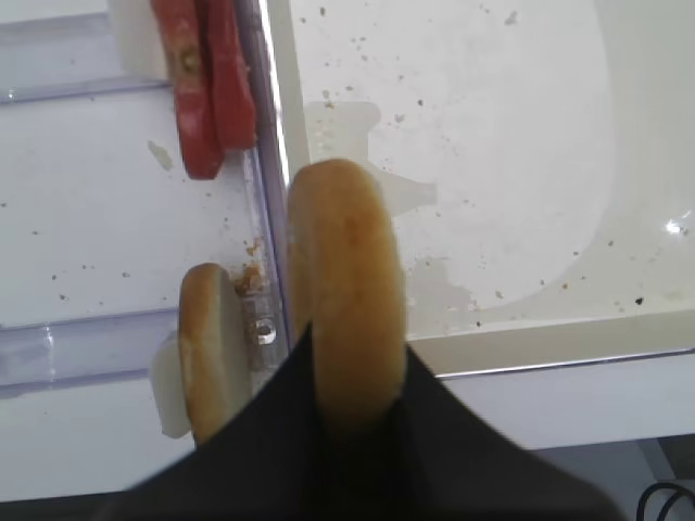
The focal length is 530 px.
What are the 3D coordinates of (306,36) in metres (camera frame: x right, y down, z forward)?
(-0.019, -0.089, 0.237)

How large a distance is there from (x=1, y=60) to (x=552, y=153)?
9.98 inches

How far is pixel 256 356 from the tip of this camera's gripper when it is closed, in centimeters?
15.6

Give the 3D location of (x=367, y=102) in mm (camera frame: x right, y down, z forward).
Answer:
(9, -61, 244)

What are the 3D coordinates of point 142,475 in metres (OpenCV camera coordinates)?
(-0.110, 0.128, 0.287)

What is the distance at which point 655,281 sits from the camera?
26.4cm

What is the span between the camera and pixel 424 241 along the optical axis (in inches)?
10.17

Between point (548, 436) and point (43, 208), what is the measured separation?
0.918ft

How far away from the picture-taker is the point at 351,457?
0.083 meters

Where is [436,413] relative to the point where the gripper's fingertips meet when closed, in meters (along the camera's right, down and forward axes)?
(0.012, -0.002, -0.043)

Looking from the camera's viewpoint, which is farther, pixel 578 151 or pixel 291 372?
pixel 578 151

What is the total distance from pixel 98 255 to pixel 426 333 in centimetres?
16.6

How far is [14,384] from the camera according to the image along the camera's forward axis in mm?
274

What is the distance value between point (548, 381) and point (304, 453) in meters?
0.242

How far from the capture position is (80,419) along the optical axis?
0.279 m

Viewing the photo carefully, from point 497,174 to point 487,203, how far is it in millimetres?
15

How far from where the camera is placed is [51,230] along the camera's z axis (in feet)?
0.842

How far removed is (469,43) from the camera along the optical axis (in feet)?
0.784

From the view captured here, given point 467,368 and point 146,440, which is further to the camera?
point 146,440

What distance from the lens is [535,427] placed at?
0.931ft

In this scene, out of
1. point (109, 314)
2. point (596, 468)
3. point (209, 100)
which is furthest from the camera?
point (596, 468)

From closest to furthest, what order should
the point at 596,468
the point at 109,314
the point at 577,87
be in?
1. the point at 577,87
2. the point at 109,314
3. the point at 596,468

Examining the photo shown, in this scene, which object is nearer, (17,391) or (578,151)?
(578,151)

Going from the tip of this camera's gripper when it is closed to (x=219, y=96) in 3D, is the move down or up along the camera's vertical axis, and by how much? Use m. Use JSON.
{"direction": "up", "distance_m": 0.076}

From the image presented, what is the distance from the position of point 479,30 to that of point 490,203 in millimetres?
78

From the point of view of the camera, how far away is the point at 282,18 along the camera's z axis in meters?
0.235

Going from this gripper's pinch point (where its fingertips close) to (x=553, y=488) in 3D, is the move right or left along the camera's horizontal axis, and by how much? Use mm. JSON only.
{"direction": "right", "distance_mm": 21}
